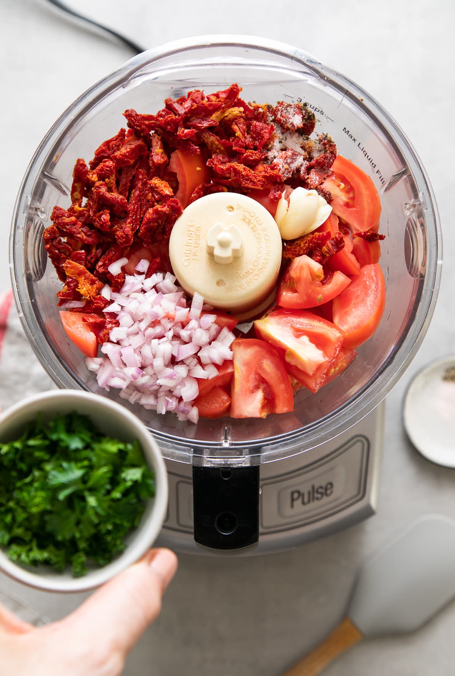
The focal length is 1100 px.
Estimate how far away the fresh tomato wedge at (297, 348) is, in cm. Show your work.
Edges: (255, 320), (323, 383)
True size ≈ 4.2 cm
Apparent size = √((323 - 255)² + (383 - 320)²) = 93 px
Distance from the camera = focal length · true size / apparent size = 1100 · 4.2 / 93 = 49.7 cm
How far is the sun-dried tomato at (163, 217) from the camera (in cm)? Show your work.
Edges: (170, 198), (149, 242)
True size ≈ 2.3 cm
Apparent size = √((170 - 149)² + (242 - 198)²) = 49 px
Distance from the camera = focal length · true size / apparent size = 1100 · 2.3 / 49 = 51.6 cm
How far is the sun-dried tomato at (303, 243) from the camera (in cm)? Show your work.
Edges: (282, 254), (330, 233)
True size ≈ 2.4 cm
Apparent size = √((330 - 282)² + (254 - 233)²) = 52 px
Distance from the camera = focal length · true size / apparent size = 1100 · 2.4 / 52 = 50.8 cm
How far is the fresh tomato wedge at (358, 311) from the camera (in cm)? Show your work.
Edges: (377, 263), (345, 348)
True size ≈ 4.2 cm
Apparent size = √((377 - 345)² + (348 - 263)²) = 91 px
Distance from the camera = focal length · true size / apparent size = 1100 · 4.2 / 91 = 50.8 cm
